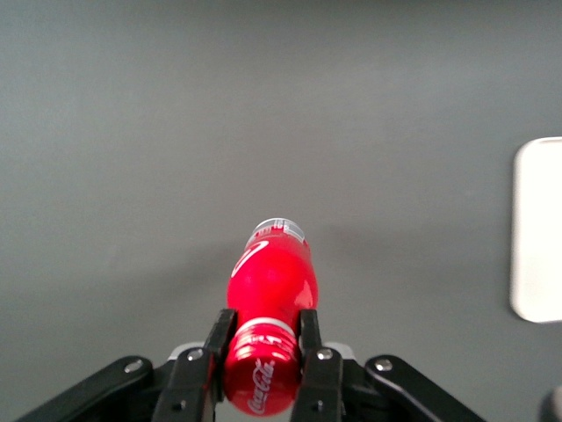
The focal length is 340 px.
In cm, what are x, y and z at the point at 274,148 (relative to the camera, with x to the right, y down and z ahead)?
(-1.3, -7.7, 41.3)

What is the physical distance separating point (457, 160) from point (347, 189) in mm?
152

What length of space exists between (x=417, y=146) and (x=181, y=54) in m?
0.31

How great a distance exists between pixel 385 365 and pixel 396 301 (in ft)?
1.25

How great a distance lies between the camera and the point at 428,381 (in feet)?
0.31

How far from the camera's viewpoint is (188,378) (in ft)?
0.32

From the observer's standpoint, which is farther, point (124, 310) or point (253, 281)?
point (124, 310)

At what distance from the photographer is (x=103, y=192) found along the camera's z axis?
15.69 inches

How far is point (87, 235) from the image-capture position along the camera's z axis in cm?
40.3

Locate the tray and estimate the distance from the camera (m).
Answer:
(537, 228), 0.462 m

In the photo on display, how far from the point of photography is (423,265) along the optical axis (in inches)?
17.85

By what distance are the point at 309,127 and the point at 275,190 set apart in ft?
0.28

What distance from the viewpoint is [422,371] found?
47.3 centimetres

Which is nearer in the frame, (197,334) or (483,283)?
(197,334)

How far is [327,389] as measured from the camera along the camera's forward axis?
8.7cm

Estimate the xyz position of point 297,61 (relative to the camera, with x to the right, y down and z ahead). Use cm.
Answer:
(1.5, -17.9, 40.3)

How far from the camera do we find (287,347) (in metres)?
0.12

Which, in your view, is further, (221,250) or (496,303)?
(496,303)

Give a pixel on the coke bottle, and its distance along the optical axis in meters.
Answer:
[268, 290], 0.154 meters
